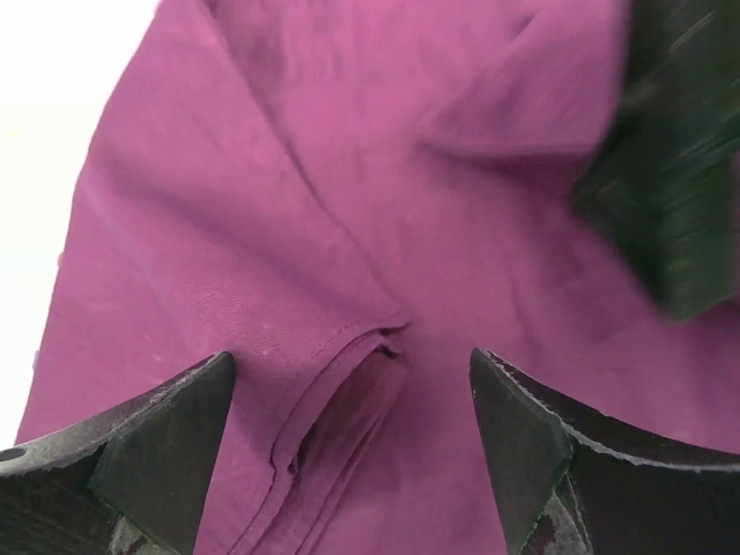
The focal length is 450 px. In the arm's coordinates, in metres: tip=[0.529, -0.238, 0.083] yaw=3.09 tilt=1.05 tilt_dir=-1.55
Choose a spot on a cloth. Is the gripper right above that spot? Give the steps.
Cloth: at (325, 184)
Spot straight below the gripper: (355, 356)
Gap right in the image: about -0.020 m
Gap up in the image: about 0.080 m
Image right, in the arm's axes = (cos(yaw), sin(yaw)) = (cos(3.09), sin(3.09)) = (-0.999, 0.052)
Image up, in the arm's axes = (-sin(yaw), cos(yaw)) = (-0.052, -0.999)
Move = gap right * image right + gap up * image up = -0.020 * (-0.999, 0.052) + 0.080 * (-0.052, -0.999) = (0.016, -0.081) m
Target = tip + move = (0.529, -0.238) + (0.016, -0.081) = (0.545, -0.319) m
Length of the move = sqrt(0.016^2 + (-0.081)^2) = 0.083 m
Lined up (within 0.02 m)? 0.083 >= 0.02, so no
